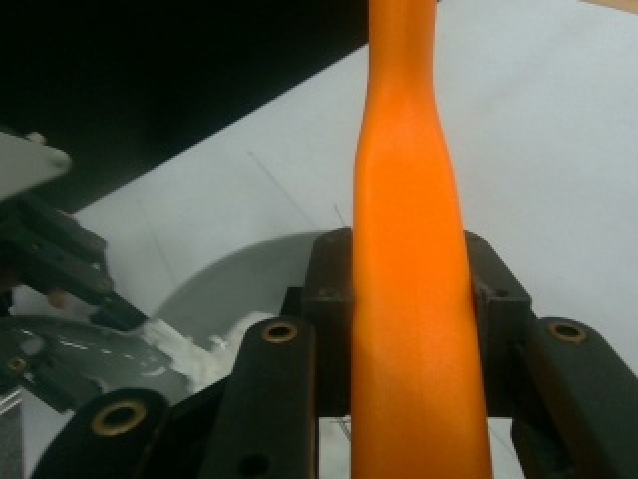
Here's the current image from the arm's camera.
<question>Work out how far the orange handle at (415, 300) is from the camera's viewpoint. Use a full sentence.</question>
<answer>Measured from the camera, the orange handle at (415, 300) is 8 cm away.</answer>
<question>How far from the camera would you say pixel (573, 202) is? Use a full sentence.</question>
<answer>From the look of it, pixel (573, 202) is 23 cm from the camera.</answer>
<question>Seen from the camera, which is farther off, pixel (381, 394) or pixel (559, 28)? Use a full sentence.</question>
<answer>As for pixel (381, 394) and pixel (559, 28), the farther away is pixel (559, 28).</answer>
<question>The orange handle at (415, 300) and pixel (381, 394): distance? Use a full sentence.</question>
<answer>Measured in 3D, the distance from the orange handle at (415, 300) to pixel (381, 394) is 2 cm.</answer>
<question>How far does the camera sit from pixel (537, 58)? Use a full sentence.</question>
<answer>From the lens, pixel (537, 58) is about 31 cm away.</answer>
